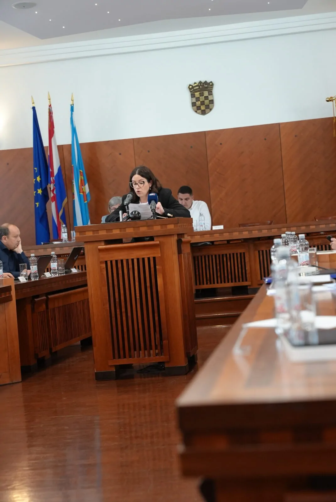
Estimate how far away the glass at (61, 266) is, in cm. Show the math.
Endpoints: (60, 259), (61, 275)
Physical size ≈ 14.8 cm
Size in pixels = √((61 - 60)² + (275 - 259)²) = 16 px
Focal length ≈ 980 px
Depth = focal length · physical size / size in pixels = 980 · 14.8 / 16 = 906.5 cm
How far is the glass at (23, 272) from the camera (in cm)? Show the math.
Endpoints: (25, 263), (25, 279)
Physical size ≈ 13.3 cm
Size in pixels = 279 - 263 = 16 px
Depth = focal length · physical size / size in pixels = 980 · 13.3 / 16 = 814.6 cm
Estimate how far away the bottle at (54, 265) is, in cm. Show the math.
Endpoints: (53, 251), (54, 276)
Physical size ≈ 22.6 cm
Size in pixels = √((54 - 53)² + (276 - 251)²) = 25 px
Depth = focal length · physical size / size in pixels = 980 · 22.6 / 25 = 885.9 cm
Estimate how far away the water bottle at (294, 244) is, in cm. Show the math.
Endpoints: (294, 231), (294, 254)
Physical size ≈ 18.4 cm
Size in pixels = 254 - 231 = 23 px
Depth = focal length · physical size / size in pixels = 980 · 18.4 / 23 = 784.0 cm
